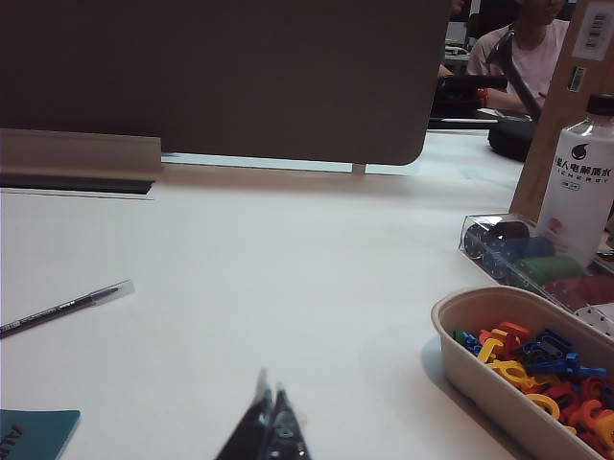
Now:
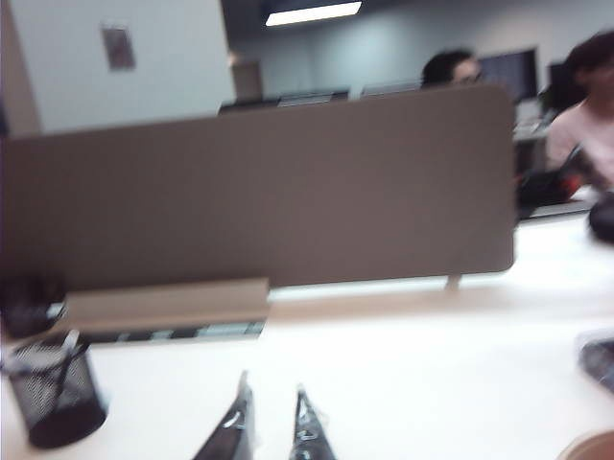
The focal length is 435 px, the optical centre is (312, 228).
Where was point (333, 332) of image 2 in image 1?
[231, 199]
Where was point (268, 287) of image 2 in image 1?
[161, 149]
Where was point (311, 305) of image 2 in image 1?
[210, 173]
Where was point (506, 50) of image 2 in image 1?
out of view
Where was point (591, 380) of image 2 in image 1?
[469, 258]
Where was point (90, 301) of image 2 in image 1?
out of view
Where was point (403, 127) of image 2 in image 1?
out of view
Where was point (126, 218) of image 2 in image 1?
out of view
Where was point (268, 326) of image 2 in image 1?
[159, 187]
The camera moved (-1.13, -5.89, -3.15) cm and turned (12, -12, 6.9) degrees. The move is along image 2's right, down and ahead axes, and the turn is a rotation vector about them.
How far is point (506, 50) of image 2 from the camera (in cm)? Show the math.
Match in image 1: out of view, so can't triangulate
Depth by eye ≈ 407.3 cm
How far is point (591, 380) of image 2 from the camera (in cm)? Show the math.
Match in image 1: (469, 258)
Lens distortion: small
With the camera's turn undone = (469, 258) rotated by (-12, 12, -6.9) degrees = (599, 333)
Shift in y = 333 - 380 = -47 px
Pixels from centre = 333 - 228 = 105 px
Depth = (focal length × move down - pixels from centre × move ahead) / shift = (435 × (-5.89) - 105 × (-3.15)) / (-47) = (-2562.15 - (-330.75)) / (-47) = -2231.4 / (-47) = 47.5 cm
